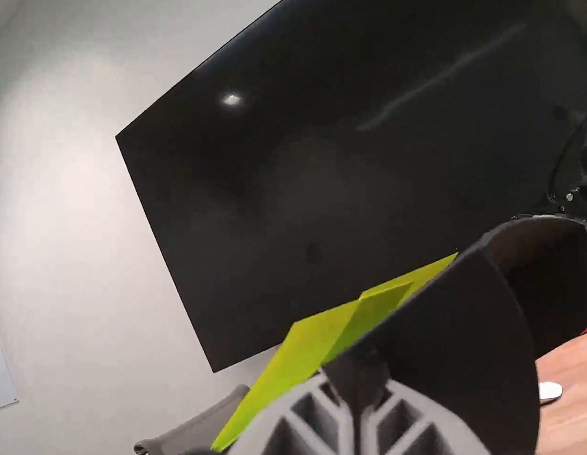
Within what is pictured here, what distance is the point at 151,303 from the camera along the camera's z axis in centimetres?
187.3

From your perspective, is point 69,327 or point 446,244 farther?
point 69,327

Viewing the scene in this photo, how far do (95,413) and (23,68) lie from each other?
1.700 meters

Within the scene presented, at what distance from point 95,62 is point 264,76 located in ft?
3.156

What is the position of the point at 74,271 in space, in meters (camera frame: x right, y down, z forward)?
(-0.987, 0.190, 2.100)

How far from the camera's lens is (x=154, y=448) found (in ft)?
3.585

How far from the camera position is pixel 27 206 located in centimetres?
226.7

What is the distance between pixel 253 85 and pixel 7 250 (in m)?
1.707

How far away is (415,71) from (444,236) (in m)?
0.456

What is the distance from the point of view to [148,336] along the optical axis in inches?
74.41

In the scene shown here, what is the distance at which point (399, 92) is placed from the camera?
1247 mm

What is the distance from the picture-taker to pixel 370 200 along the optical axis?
1.300 metres

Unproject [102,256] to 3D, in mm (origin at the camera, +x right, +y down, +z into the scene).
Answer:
(-818, 117, 2003)

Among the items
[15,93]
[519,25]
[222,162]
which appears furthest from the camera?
[15,93]

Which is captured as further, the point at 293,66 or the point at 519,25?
the point at 293,66

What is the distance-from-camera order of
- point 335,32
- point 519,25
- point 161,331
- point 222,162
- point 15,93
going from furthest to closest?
point 15,93, point 161,331, point 222,162, point 335,32, point 519,25

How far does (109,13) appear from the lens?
1961 mm

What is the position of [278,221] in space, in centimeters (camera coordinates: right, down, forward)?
(-5.2, -2.3, 144.5)

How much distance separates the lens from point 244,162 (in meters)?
1.497

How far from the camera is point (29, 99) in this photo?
2246 mm

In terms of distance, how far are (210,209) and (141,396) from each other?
3.049ft

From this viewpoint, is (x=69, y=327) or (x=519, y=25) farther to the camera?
(x=69, y=327)

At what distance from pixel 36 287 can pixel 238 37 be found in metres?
1.588
